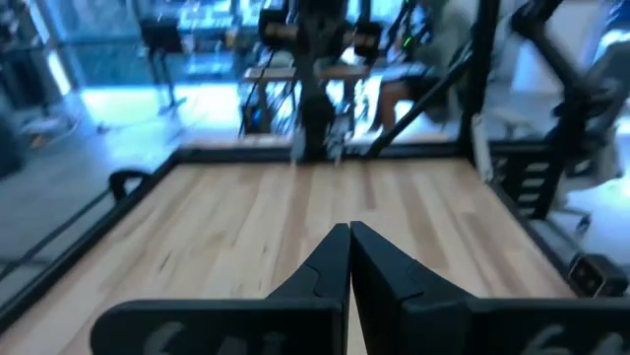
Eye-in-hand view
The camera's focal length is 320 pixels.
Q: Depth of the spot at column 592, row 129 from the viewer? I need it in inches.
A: 30.3
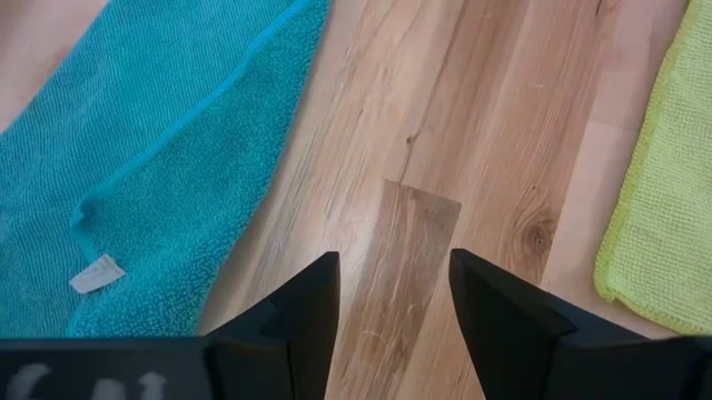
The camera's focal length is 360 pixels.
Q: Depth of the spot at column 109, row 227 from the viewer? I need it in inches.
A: 7.6
